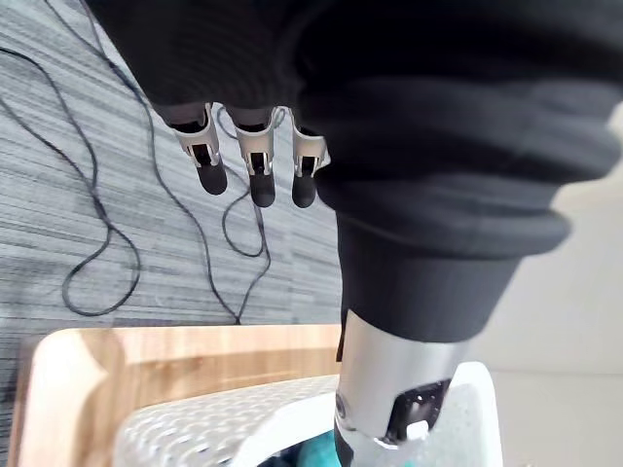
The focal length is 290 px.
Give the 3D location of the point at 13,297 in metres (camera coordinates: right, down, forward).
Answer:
(-0.526, 0.093, 0.500)

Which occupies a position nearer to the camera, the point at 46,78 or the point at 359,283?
the point at 359,283

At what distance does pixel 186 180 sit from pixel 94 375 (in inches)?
26.89

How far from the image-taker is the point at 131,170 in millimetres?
688

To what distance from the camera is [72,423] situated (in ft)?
0.557

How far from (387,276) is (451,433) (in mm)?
269

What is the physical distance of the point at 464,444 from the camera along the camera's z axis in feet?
0.816

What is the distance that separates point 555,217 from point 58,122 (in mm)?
832

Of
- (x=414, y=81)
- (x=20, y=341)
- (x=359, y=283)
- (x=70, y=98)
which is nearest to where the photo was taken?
(x=414, y=81)

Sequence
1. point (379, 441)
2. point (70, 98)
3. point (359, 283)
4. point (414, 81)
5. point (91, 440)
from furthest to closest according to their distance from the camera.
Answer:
point (70, 98) > point (91, 440) > point (379, 441) > point (359, 283) > point (414, 81)

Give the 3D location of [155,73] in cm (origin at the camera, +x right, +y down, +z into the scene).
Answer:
(-4.4, -4.5, 7.9)

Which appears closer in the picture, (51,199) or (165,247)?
(51,199)

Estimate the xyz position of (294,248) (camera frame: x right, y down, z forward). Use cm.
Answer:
(-8.5, 1.9, 101.5)

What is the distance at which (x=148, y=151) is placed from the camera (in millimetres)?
724

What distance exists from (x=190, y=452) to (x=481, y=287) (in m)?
0.123

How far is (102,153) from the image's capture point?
0.649 metres

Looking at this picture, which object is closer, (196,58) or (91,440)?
(196,58)

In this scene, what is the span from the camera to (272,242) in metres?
0.946

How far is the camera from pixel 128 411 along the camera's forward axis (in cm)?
18.2

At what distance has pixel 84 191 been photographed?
24.00 inches

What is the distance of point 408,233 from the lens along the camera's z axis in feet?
0.183

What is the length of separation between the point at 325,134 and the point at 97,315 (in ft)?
2.306

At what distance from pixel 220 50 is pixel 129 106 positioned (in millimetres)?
833
